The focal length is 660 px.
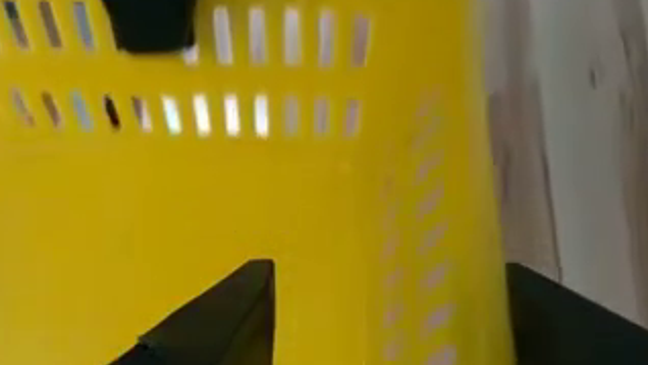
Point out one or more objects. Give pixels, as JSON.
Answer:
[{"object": "wall", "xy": [443, 319]}]

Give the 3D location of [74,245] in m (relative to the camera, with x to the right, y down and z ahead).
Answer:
(-0.060, 0.015, 0.159)

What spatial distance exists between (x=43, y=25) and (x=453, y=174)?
3.51 inches

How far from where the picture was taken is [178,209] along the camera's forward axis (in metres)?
0.16

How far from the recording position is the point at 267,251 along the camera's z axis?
0.516 feet

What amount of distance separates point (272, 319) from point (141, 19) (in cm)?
5.5

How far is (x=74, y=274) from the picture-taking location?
15.7cm

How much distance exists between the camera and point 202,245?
15.8 centimetres

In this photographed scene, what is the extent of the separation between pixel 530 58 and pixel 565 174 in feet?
0.18

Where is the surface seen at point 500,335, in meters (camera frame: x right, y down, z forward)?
(0.025, 0.022, 0.093)

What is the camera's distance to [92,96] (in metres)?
0.15

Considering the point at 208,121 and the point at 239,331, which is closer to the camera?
the point at 239,331

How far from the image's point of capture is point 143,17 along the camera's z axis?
0.370 feet

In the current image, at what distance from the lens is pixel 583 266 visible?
0.25 meters

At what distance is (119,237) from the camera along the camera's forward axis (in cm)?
15.9

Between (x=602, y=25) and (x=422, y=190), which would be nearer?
(x=422, y=190)

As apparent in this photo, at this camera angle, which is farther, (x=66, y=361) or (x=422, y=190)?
(x=66, y=361)

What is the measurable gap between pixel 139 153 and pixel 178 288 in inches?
1.40
